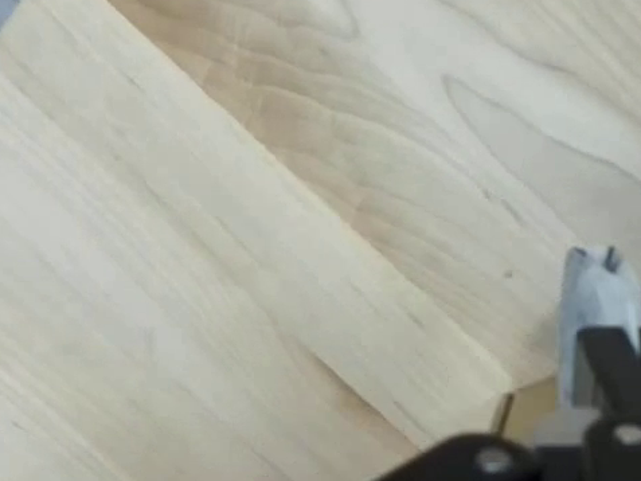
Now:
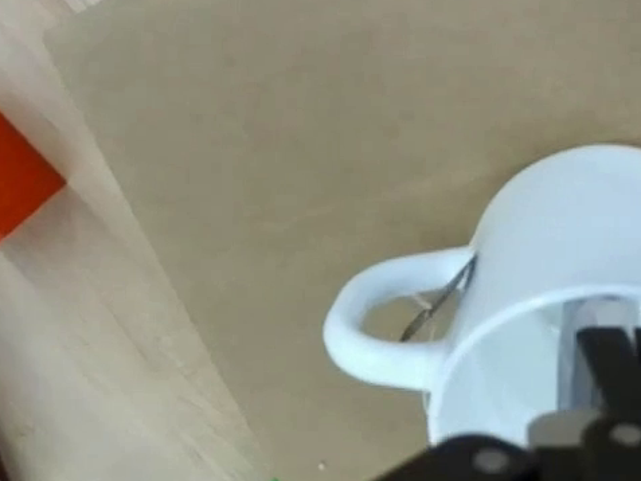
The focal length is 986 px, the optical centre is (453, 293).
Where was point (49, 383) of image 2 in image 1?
out of view
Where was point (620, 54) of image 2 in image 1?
out of view
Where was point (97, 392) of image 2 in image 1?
out of view
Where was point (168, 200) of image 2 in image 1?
out of view
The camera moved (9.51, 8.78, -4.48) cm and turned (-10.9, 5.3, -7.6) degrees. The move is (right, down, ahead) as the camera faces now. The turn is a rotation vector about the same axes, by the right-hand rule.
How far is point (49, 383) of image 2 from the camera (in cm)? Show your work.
In image 1: out of view, so can't triangulate
Estimated depth: about 45.8 cm
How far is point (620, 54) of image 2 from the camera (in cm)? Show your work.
In image 1: out of view, so can't triangulate
Estimated depth: about 26.6 cm
